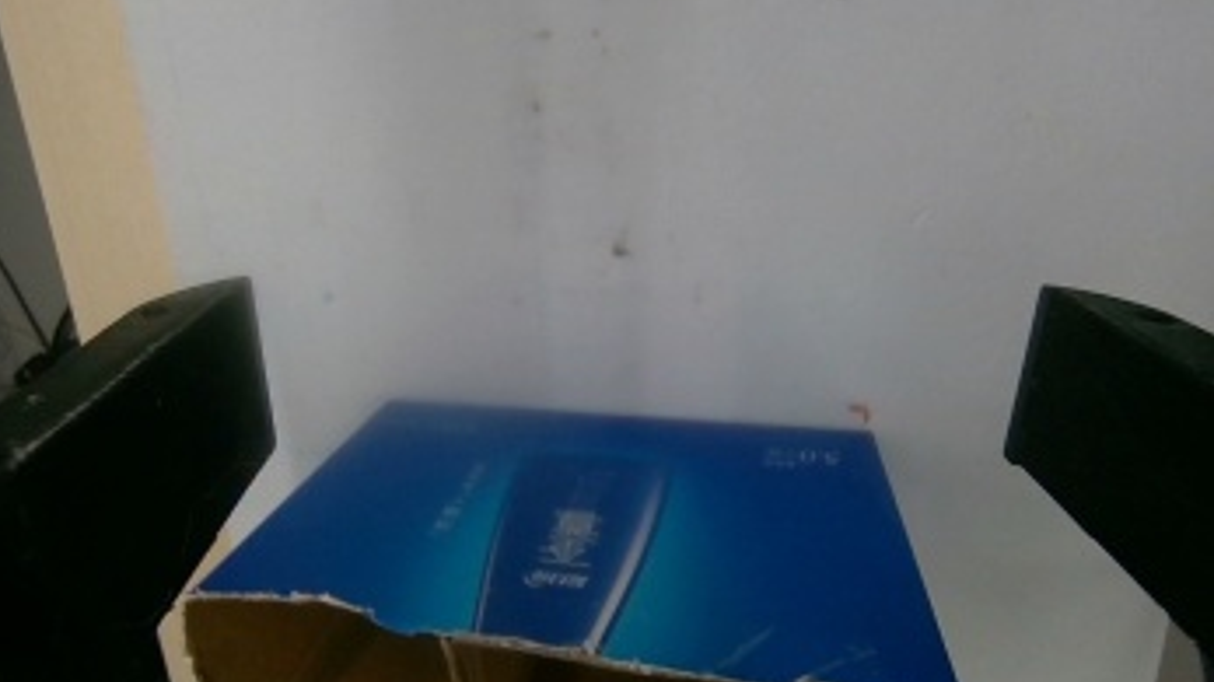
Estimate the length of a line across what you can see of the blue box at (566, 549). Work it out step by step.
Real size ≈ 24.7 cm
Edges: (239, 548), (911, 552)
Size in pixels = √((911 - 239)² + (552 - 548)²) = 672 px
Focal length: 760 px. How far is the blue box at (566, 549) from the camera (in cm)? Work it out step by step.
Distance from the camera = focal length × real size / size in pixels = 760 × 24.7 / 672 = 27.9 cm
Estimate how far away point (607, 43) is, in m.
0.330
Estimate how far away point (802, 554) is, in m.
0.272
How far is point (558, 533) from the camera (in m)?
0.288
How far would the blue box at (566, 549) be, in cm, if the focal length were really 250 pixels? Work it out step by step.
Distance from the camera = focal length × real size / size in pixels = 250 × 24.7 / 672 = 9.2 cm
